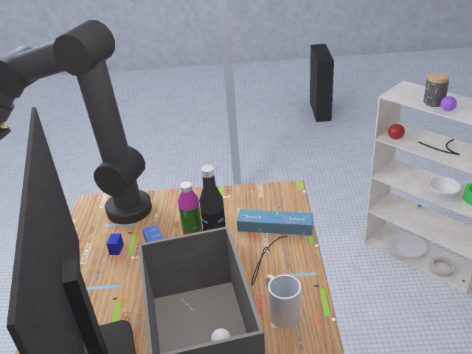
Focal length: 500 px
### What is the length of the mug at its widest or tallest, whichever is longer (cm)?
Approximately 11 cm

### Do you know how wide the mug is (cm)?
Approximately 6 cm

### Give the 3D distance separating the mug located at (284, 307) and the bottle located at (189, 209). In cm, please.
Approximately 38 cm

### how far away is the mug from the camera in this shot
In cm, please.
Approximately 104 cm

